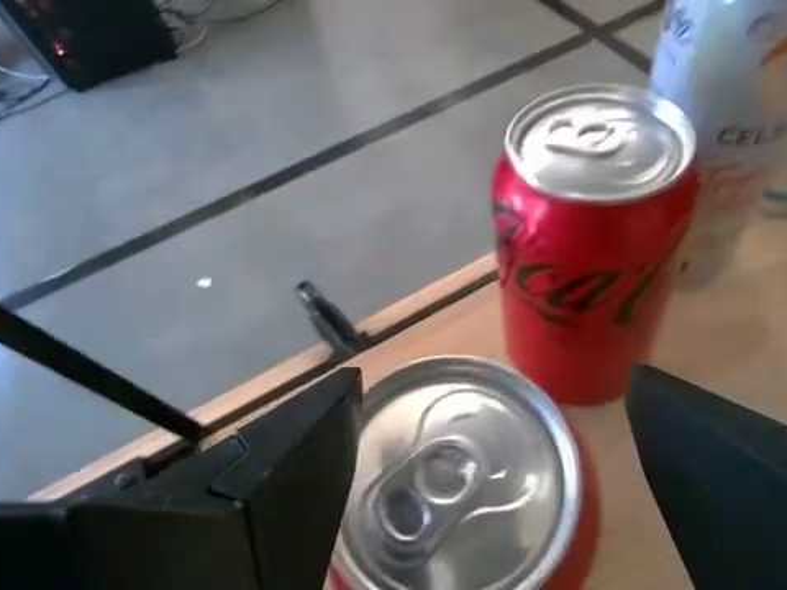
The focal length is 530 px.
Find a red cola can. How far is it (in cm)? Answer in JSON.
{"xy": [595, 187], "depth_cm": 14.8}
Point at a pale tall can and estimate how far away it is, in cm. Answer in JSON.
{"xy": [748, 49], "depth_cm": 16.1}
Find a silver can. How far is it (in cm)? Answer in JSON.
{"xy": [464, 505], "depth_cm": 10.2}
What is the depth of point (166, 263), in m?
1.633
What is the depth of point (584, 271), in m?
0.158
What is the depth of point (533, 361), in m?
0.213
